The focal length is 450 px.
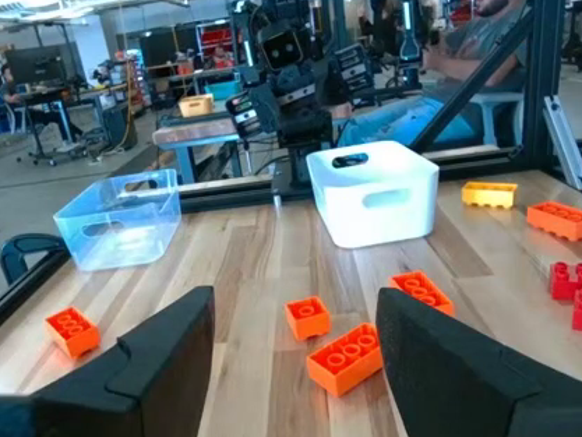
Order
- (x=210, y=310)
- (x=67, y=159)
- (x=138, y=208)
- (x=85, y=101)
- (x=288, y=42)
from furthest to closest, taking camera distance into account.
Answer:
(x=67, y=159), (x=85, y=101), (x=138, y=208), (x=288, y=42), (x=210, y=310)

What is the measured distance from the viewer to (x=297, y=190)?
29.84 inches

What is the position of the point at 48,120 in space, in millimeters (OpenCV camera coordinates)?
(-2442, -981, 4395)

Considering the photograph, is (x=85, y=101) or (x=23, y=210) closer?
(x=23, y=210)

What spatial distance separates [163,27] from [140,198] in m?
4.10

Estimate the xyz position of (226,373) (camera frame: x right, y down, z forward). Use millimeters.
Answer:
(-55, 131, 376)

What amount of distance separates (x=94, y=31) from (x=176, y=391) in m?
4.94

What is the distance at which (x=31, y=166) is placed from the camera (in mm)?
4843

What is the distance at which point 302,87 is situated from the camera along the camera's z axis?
1.862 ft

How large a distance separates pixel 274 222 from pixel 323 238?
103mm

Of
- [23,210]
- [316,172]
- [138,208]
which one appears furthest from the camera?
[23,210]

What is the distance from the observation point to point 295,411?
329 millimetres

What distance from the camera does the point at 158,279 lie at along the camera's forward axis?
1.827ft

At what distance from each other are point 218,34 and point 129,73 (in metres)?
0.94

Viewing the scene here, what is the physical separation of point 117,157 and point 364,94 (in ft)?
13.77

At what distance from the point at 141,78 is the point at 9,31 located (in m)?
1.31

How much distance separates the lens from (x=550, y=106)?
701mm

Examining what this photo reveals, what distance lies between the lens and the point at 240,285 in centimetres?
51.8

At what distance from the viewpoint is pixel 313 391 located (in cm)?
34.5

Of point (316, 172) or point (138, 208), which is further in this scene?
point (316, 172)

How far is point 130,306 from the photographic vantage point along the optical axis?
50.0cm

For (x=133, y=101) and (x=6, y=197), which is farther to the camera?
(x=133, y=101)

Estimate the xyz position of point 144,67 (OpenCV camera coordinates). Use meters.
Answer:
(-1.435, -1.467, 4.349)
